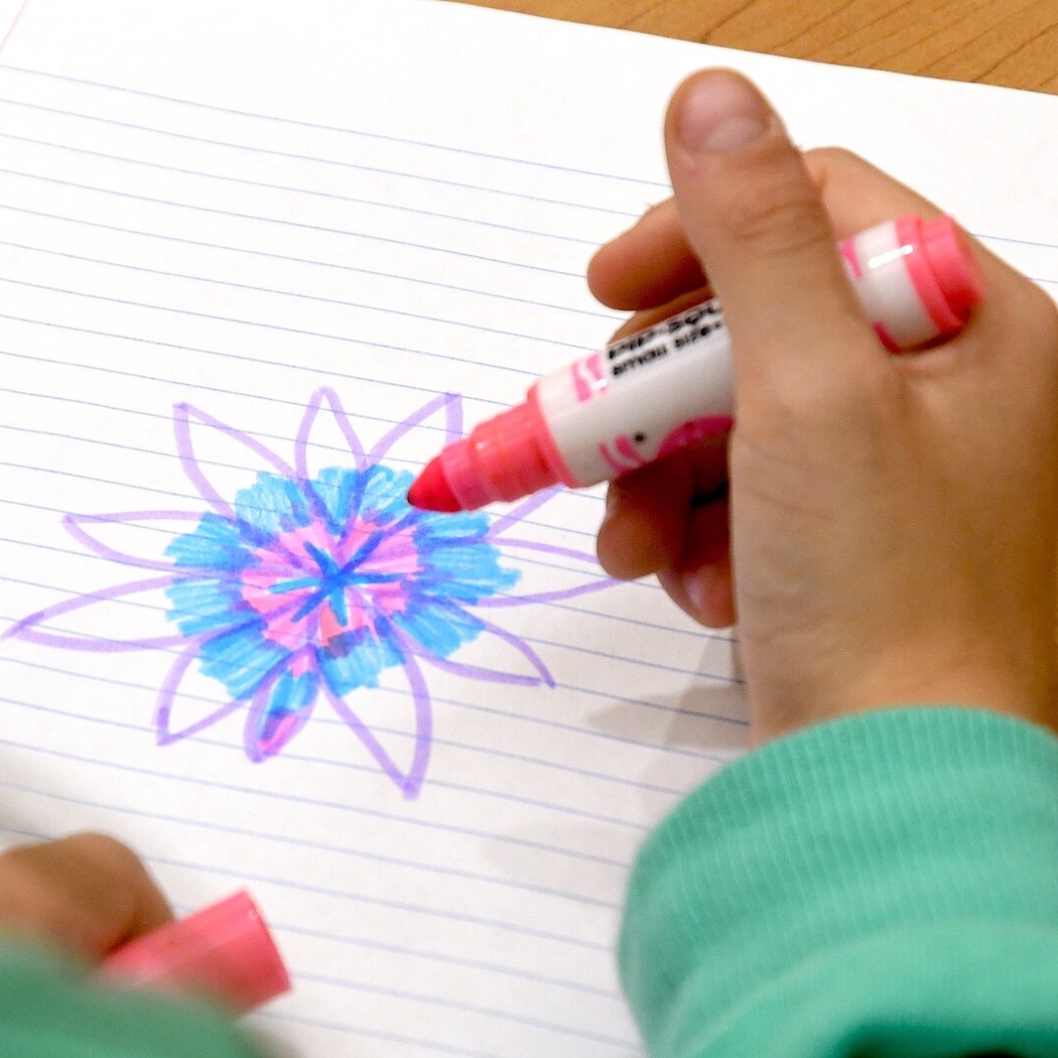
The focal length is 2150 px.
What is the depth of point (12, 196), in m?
0.345
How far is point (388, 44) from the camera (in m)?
0.353
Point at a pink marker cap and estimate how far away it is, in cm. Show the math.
Position in the image: (208, 957)
Endpoints: (106, 957), (281, 957)
Span in the image = 281 - 106 = 175 px
True span: about 2.1 cm
Distance = focal length * true span / span in the image = 2150 * 2.1 / 175 = 25.8 cm
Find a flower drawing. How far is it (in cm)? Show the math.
Position in the image: (320, 584)
Endpoints: (5, 636), (604, 584)
Span in the image = sqrt((604 - 5)^2 + (636 - 584)^2) = 601 px
True span: about 8.8 cm
Distance = focal length * true span / span in the image = 2150 * 8.8 / 601 = 31.5 cm
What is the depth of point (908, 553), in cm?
25.5
